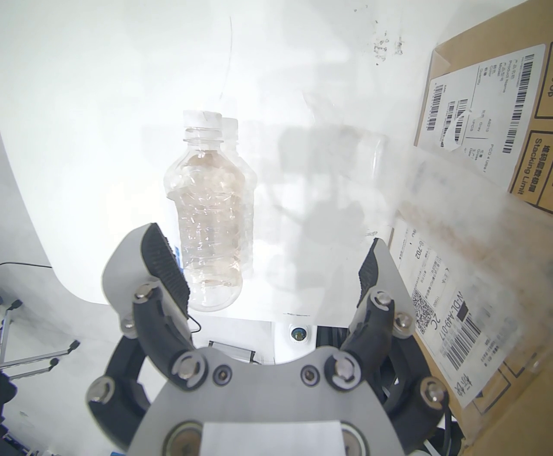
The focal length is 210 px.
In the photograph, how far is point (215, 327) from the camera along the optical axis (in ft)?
3.914

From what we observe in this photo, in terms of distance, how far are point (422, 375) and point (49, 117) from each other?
35.3 centimetres

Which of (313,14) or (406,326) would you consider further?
(313,14)

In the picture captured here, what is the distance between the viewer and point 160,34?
16.2 cm

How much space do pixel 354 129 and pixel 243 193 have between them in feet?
0.395

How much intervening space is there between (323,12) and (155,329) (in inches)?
9.25

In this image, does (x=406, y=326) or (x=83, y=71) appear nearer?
(x=406, y=326)

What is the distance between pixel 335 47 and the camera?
0.159 metres

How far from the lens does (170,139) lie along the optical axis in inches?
7.81

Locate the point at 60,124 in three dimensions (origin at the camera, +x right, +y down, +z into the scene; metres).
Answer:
(-0.218, -0.110, 0.197)

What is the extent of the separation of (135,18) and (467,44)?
254 mm

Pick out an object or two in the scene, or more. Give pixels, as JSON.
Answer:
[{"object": "clear plastic bottle", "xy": [207, 215]}]

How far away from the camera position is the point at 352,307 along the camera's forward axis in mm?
276

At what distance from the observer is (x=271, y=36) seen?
6.26 inches

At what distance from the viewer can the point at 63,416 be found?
4.915 feet

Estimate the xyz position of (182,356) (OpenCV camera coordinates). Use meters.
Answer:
(-0.026, 0.038, 0.061)

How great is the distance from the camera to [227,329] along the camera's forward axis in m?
1.190

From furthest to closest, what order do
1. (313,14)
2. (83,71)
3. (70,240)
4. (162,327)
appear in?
1. (70,240)
2. (83,71)
3. (313,14)
4. (162,327)
